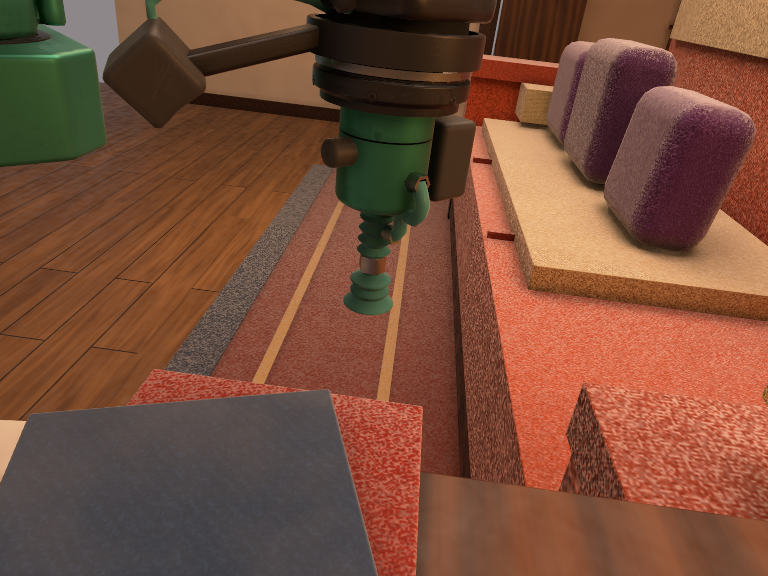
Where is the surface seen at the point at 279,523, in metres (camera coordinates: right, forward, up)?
(-0.047, 0.248, -0.105)

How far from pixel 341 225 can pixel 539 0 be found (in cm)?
250.2

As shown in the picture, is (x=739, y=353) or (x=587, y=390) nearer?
(x=587, y=390)

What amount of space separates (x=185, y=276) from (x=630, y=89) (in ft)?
5.265

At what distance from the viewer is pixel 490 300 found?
1188mm

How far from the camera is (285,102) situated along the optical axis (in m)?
4.517

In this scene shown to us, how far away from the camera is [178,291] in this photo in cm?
197.0

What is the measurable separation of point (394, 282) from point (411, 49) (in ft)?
6.468

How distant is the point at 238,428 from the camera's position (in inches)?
11.66

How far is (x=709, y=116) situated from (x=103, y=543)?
1.313 meters

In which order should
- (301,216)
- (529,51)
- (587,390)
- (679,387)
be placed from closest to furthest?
(587,390) → (679,387) → (301,216) → (529,51)

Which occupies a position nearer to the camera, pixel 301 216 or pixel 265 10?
pixel 301 216

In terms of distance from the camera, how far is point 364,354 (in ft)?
5.650

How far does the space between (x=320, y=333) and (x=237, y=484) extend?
154.1 cm

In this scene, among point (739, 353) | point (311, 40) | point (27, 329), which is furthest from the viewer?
point (27, 329)

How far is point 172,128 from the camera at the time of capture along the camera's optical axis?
3.851 meters

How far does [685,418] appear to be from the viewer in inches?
20.62

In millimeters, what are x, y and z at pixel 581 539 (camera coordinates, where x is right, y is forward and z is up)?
(112, 315, -143)

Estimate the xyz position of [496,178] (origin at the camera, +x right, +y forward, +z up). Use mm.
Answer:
(383, 1889, 373)

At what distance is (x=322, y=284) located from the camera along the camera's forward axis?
6.842ft

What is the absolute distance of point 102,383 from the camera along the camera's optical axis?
1511mm

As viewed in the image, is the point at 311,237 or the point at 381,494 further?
the point at 311,237

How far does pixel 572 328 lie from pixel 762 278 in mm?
515
